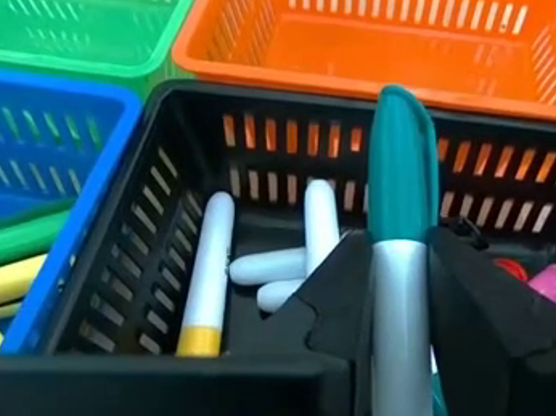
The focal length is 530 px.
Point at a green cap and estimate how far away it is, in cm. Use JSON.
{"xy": [400, 159], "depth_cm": 11.2}
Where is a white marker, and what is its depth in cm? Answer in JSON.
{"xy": [208, 283], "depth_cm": 16.3}
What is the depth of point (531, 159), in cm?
16.5
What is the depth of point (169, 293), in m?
0.161
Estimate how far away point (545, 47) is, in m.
0.234
